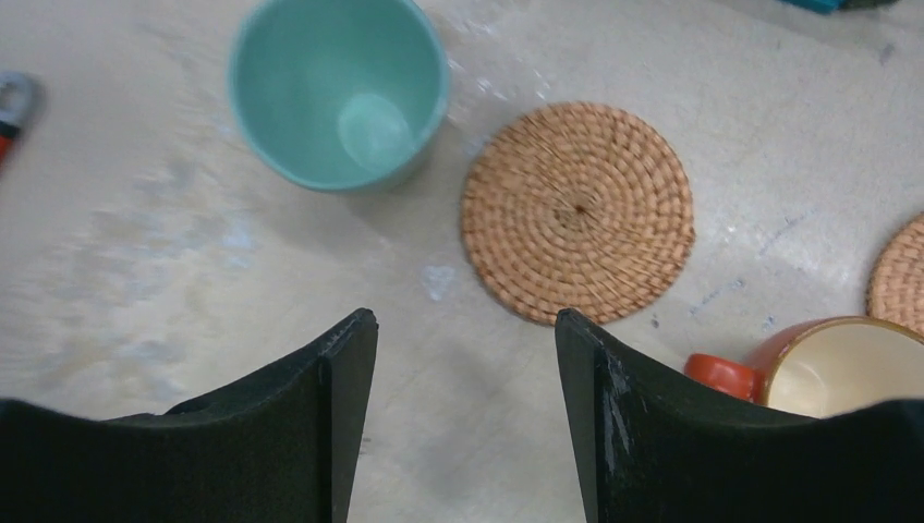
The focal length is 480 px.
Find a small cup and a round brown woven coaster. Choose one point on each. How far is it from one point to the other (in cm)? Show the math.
Small cup: at (838, 364), depth ≈ 15.6 cm
Round brown woven coaster: at (579, 234), depth ≈ 21.8 cm
Offset across the image ≈ 8.7 cm
Depth offset = 21.8 - 15.6 = 6.2 cm
Total distance = sqrt(offset across the image^2 + depth offset^2) = sqrt(8.7^2 + 6.2^2) = 10.7 cm
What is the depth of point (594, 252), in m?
0.217
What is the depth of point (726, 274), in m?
0.213
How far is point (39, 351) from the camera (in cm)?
25.2
